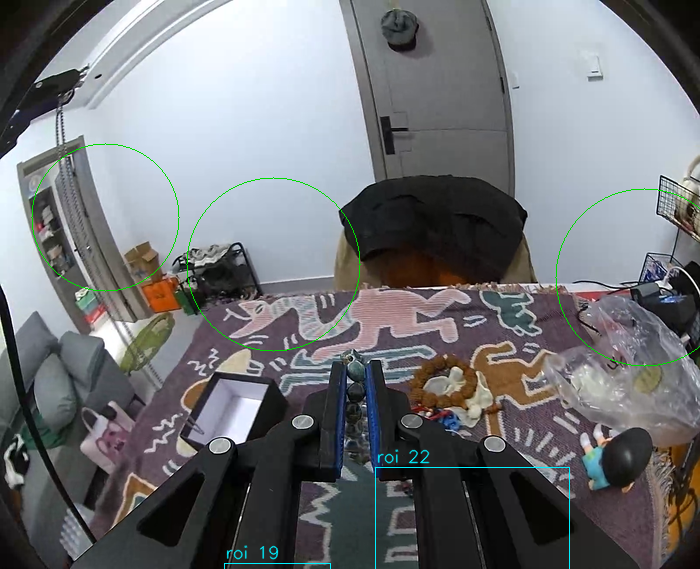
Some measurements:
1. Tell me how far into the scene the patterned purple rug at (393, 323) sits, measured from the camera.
approximately 45.5 centimeters
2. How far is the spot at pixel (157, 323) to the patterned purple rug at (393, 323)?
approximately 253.3 centimeters
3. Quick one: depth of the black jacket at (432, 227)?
approximately 63.5 centimeters
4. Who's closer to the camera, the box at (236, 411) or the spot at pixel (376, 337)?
the box at (236, 411)
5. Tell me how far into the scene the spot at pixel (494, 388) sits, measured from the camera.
approximately 30.9 centimeters
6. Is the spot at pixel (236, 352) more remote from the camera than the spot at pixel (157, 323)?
no
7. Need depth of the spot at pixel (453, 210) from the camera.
approximately 60.8 centimeters
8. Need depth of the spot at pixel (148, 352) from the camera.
approximately 172.9 centimeters
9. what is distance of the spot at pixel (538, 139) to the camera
approximately 92.7 centimeters
